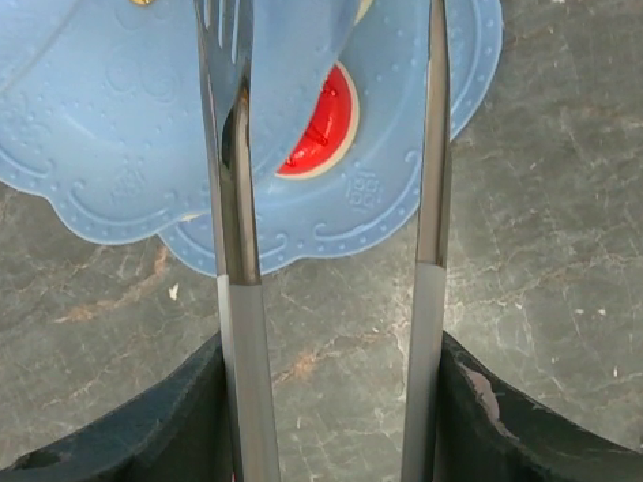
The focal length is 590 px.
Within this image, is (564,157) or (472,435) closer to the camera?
(472,435)

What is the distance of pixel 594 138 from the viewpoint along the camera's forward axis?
0.931 ft

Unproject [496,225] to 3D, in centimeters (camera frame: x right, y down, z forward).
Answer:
(9.1, -0.8, 30.4)

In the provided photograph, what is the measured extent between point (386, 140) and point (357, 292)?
0.281ft

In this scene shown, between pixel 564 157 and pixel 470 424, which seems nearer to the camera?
pixel 470 424

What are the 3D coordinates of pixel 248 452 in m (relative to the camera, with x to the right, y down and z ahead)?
(-0.014, 0.042, 0.115)

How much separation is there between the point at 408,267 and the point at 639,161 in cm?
12.5

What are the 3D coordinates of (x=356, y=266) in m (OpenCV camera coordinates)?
(0.020, 0.015, 0.333)

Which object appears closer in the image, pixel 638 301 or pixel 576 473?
pixel 576 473

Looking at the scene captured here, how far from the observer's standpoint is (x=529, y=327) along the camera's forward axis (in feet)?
0.997

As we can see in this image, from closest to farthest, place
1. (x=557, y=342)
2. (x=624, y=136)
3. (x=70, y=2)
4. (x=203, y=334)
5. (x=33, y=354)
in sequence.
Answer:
(x=70, y=2), (x=624, y=136), (x=557, y=342), (x=203, y=334), (x=33, y=354)

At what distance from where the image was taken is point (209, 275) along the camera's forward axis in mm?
366

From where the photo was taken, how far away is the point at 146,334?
38.8 cm

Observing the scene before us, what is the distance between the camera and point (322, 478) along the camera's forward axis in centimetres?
35.6

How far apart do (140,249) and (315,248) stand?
5.04 inches

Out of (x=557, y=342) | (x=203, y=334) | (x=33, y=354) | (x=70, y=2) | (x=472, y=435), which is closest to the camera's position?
(x=472, y=435)

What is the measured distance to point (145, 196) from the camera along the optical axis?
0.772ft

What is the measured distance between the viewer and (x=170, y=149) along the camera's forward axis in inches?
9.17

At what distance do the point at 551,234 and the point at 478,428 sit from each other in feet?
0.756

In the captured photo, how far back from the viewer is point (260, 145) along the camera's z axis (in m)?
0.216

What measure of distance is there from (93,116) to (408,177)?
0.491 ft

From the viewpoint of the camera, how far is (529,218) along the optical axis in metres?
0.298

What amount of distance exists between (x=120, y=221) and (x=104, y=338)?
0.626 ft
